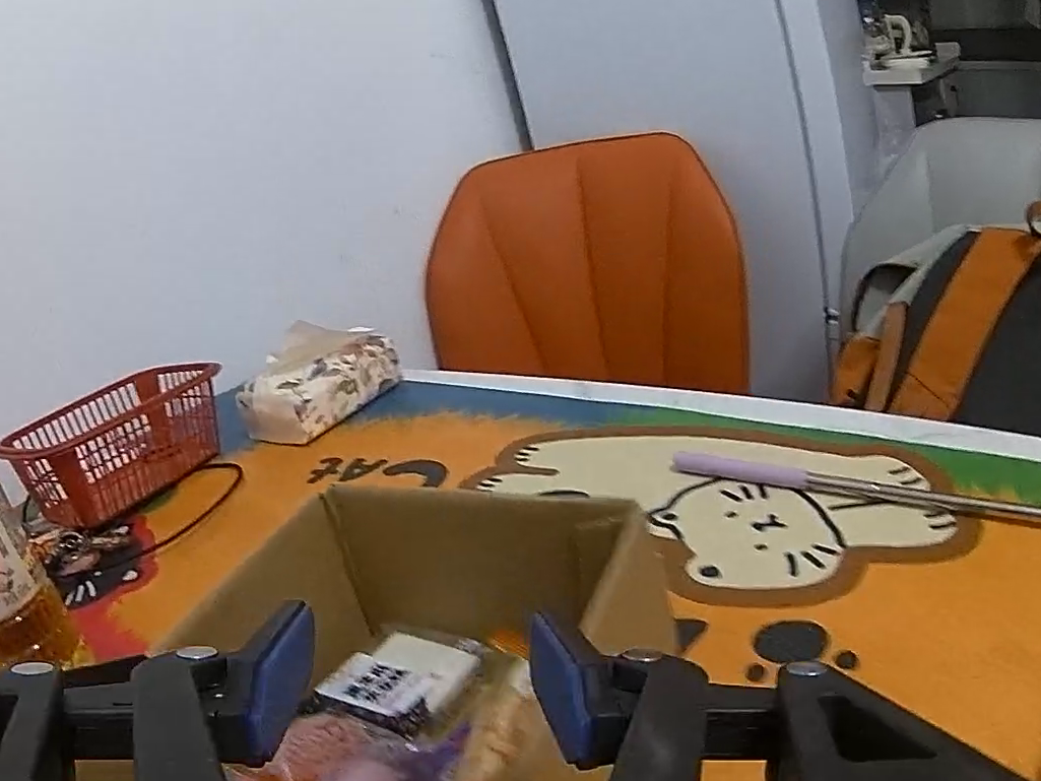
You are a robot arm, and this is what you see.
In Hebrew reading order, which of the tissue pack seen at <321, 383> or the purple-handled stick seen at <905, 495> would be read last?
the tissue pack
If a robot told to pick up whichever of the purple-handled stick seen at <905, 495> or the tissue pack seen at <321, 383> is on the right grabbed the wrong one, which did it grab?
the tissue pack
